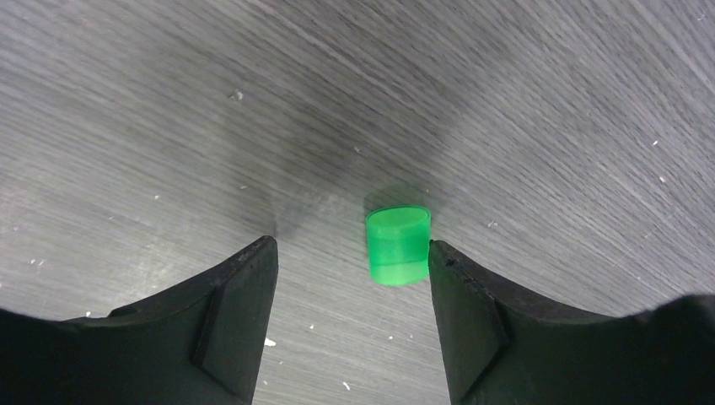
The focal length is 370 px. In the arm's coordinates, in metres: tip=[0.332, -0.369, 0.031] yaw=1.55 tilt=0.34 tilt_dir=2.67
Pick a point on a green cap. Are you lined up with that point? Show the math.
Green cap: at (398, 246)
Where the gripper would land: (348, 234)
Offset right in the image ~ 0.018 m
Offset up in the image ~ 0.002 m
Image right, in the arm's axes = (cos(yaw), sin(yaw)) = (cos(1.55), sin(1.55)) = (0.021, 1.000)
Image up, in the arm's axes = (-sin(yaw), cos(yaw)) = (-1.000, 0.021)
Move = offset right * image right + offset up * image up = 0.018 * (0.021, 1.000) + 0.002 * (-1.000, 0.021) = (-0.002, 0.018) m
Goal = tip + move = (0.332, -0.369) + (-0.002, 0.018) = (0.330, -0.351) m
Distance to move = sqrt((-0.002)**2 + 0.018**2) = 0.018 m
Lined up (within 0.02 m)? 0.018 < 0.02, so yes
